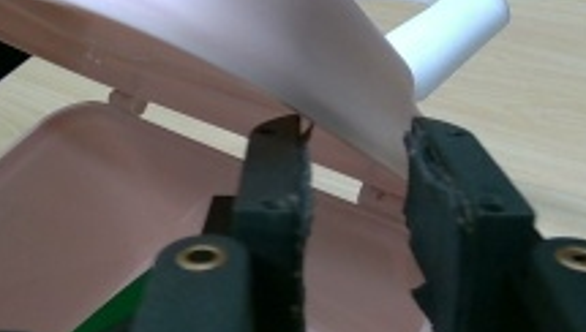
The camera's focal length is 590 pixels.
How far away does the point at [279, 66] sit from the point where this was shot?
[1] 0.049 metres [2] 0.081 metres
2
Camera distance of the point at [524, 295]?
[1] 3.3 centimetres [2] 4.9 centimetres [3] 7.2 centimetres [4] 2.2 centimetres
3
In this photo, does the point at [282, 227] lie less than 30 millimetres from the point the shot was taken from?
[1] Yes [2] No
2
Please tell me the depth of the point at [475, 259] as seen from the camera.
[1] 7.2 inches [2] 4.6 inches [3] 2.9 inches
3
